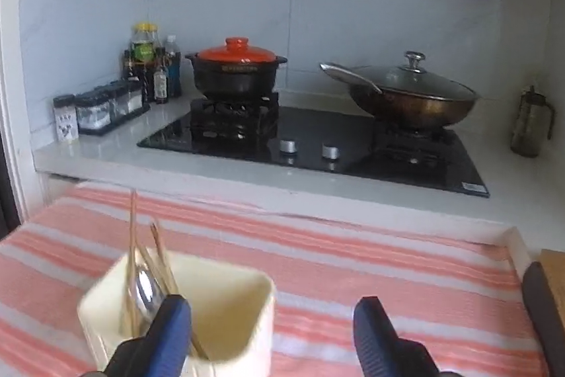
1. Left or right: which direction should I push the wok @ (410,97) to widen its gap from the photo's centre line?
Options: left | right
right
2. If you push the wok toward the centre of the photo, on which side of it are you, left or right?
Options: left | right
right
